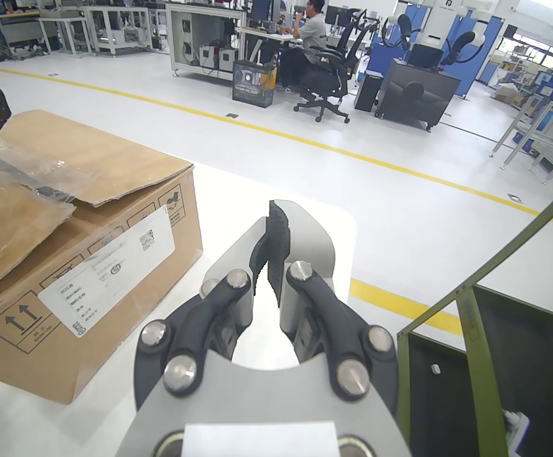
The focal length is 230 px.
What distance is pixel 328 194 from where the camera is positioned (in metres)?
1.601

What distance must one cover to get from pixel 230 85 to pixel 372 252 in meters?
3.055

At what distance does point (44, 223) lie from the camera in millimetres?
154

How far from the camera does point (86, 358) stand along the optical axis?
21.7 centimetres

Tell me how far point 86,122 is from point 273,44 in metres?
2.130

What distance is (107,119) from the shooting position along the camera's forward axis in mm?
1985

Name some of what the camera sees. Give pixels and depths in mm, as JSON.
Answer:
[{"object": "pale floor", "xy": [119, 76], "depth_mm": 2878}]

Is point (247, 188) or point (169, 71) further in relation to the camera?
point (169, 71)

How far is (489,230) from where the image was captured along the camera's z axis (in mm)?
1576

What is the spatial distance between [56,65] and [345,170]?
14.935 ft

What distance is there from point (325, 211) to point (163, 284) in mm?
329

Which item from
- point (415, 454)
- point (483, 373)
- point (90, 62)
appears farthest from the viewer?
point (90, 62)

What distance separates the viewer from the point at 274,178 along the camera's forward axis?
5.403ft

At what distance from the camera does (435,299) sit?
3.679 ft

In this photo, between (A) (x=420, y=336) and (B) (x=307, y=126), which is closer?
(A) (x=420, y=336)

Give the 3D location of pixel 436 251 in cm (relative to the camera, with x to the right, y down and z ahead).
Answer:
(95.9, 14.0, 135.8)

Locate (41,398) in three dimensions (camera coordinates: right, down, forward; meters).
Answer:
(-0.248, 0.181, 0.216)

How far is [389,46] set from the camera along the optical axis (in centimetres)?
275.9
